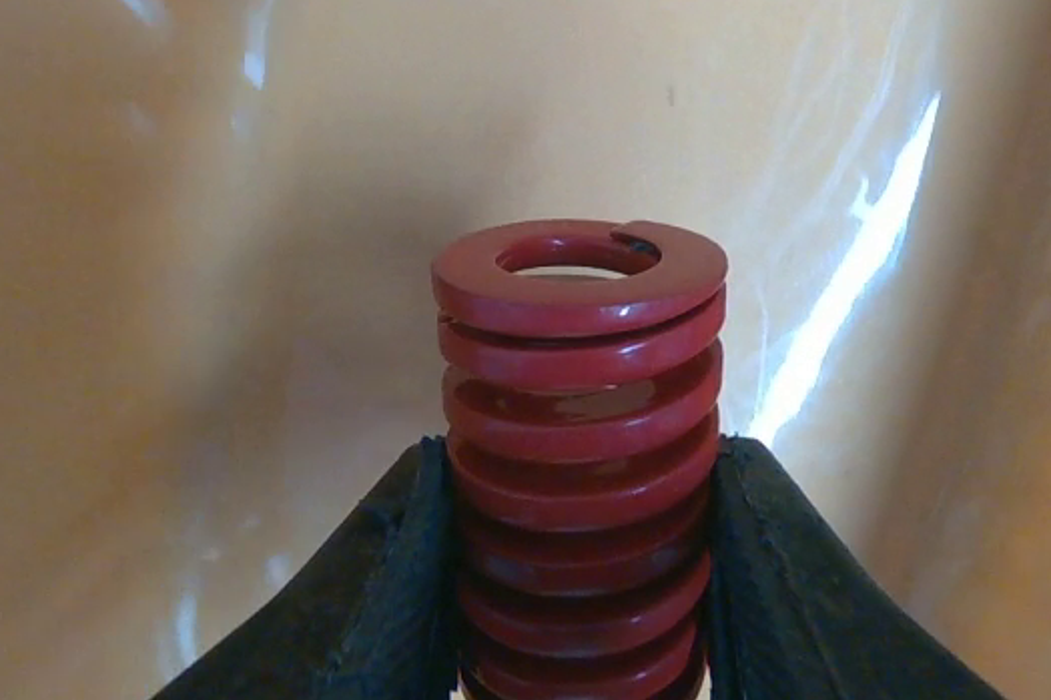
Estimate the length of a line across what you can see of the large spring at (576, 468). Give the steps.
Physical size: about 2.6 cm
Edges: (454, 468), (709, 468)
Size in pixels = 709 - 454 = 255 px
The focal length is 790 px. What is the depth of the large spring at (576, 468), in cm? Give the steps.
Distance from the camera = focal length * physical size / size in pixels = 790 * 2.6 / 255 = 8.1 cm
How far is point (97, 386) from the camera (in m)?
0.130
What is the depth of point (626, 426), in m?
0.075
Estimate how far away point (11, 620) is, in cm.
12.6
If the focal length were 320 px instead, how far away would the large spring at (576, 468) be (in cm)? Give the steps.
Distance from the camera = focal length * physical size / size in pixels = 320 * 2.6 / 255 = 3.3 cm
